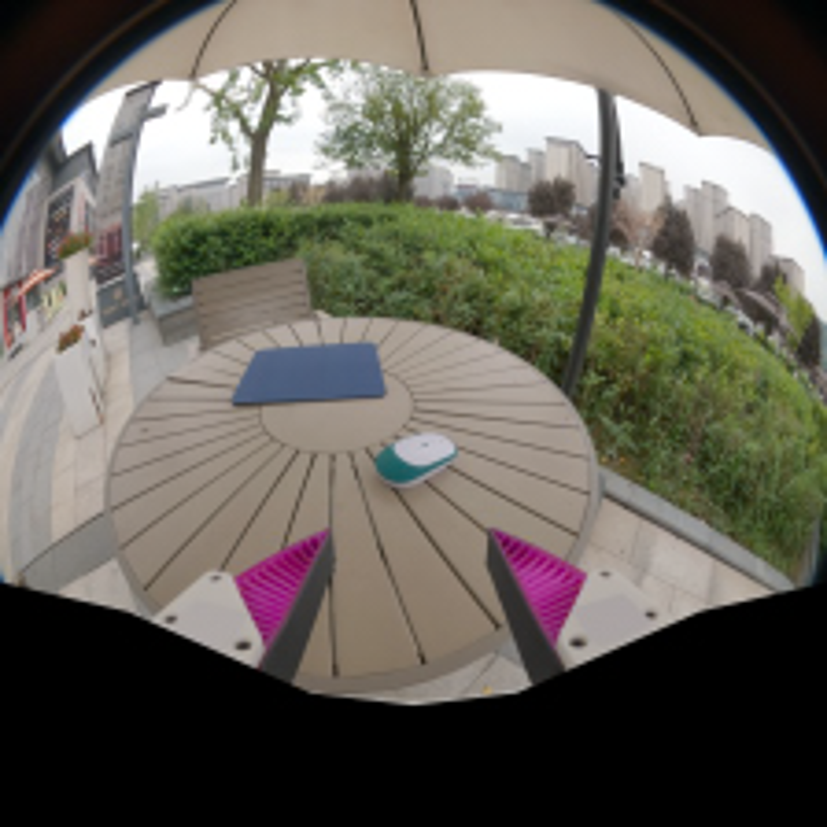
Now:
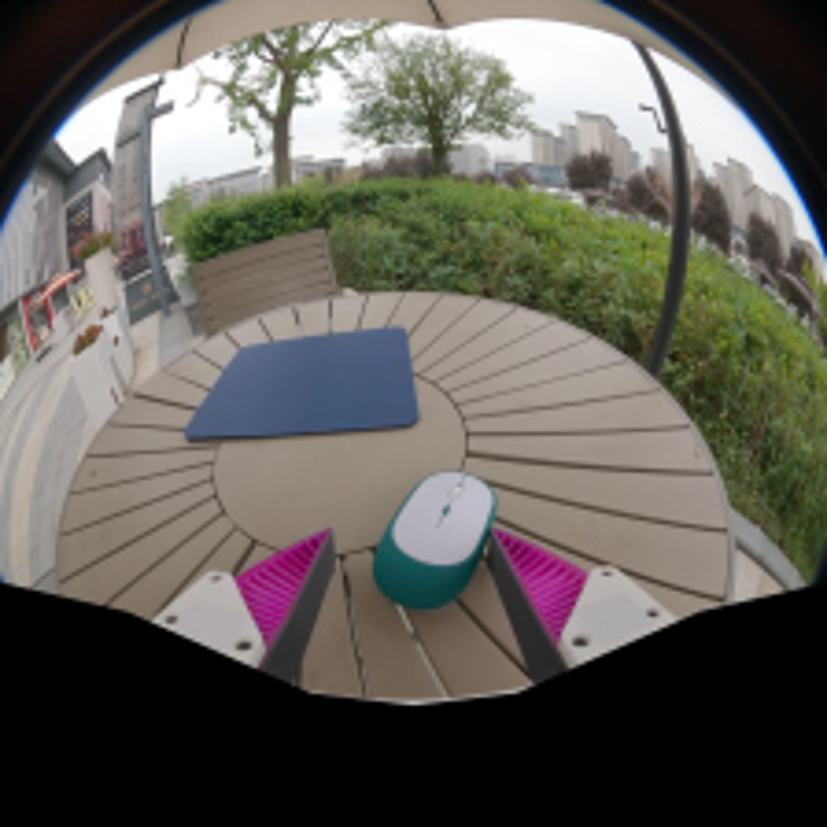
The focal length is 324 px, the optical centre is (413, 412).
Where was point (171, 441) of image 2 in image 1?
[218, 406]
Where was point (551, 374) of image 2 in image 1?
[470, 372]
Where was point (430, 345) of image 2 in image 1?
[392, 354]
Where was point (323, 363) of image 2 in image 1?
[322, 362]
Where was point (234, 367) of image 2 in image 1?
[257, 362]
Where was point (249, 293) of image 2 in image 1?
[238, 309]
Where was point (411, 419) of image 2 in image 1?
[382, 392]
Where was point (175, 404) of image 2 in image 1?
[210, 384]
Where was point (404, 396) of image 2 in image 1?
[377, 382]
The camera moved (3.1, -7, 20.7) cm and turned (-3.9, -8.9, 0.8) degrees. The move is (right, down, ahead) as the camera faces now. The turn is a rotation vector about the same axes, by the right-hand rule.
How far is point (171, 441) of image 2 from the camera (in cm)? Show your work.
Match in image 1: (218, 406)
Lens distortion: too large to triangulate
Depth by eye ≈ 28.5 cm
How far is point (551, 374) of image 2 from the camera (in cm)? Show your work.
Match in image 1: (470, 372)
Lens distortion: too large to triangulate
Depth by eye ≈ 35.0 cm
